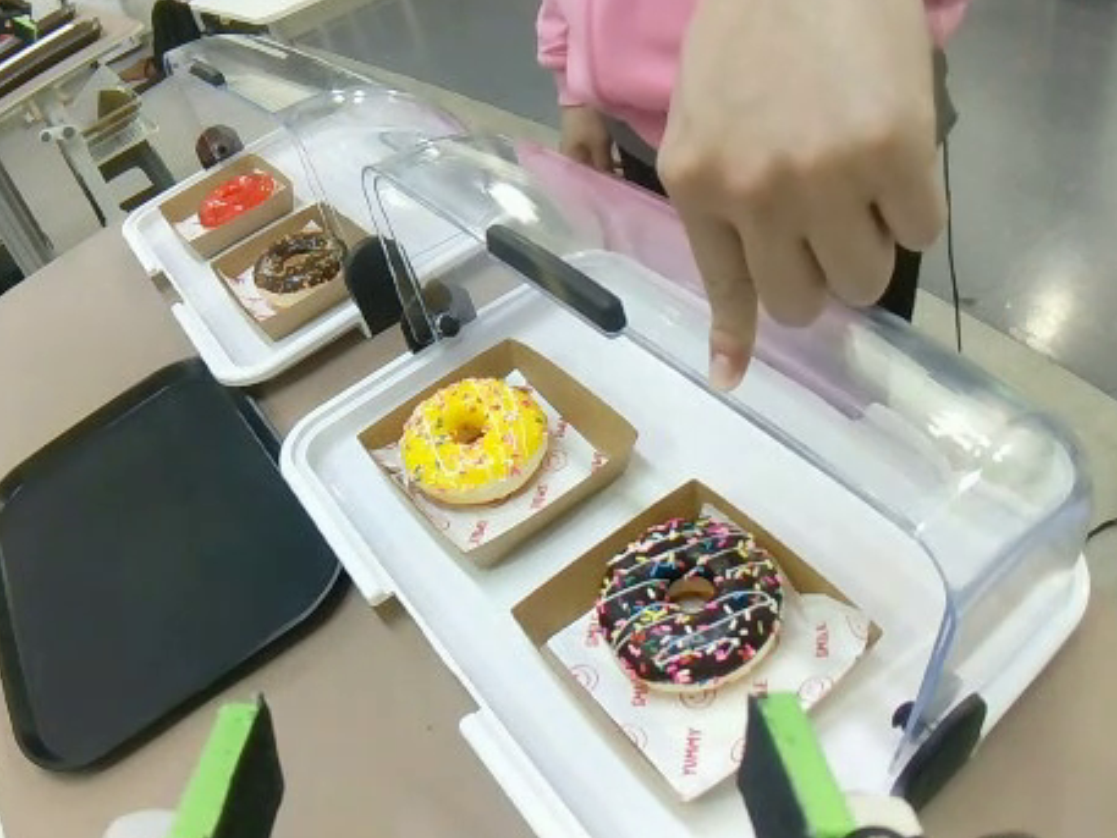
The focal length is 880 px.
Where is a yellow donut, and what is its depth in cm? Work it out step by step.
Location: (477, 438)
Edges: (402, 442), (546, 442)
Span in the image = 546 - 402 = 144 px
Real span: about 9.2 cm
Distance = focal length * real span / span in the image = 880 * 9.2 / 144 = 56.2 cm
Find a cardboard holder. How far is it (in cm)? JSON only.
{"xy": [607, 431], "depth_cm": 53.8}
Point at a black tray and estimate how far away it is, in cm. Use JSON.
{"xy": [150, 553], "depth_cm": 61.1}
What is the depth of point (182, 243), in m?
0.92
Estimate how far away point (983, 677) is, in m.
0.34
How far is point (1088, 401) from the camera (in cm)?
142.6
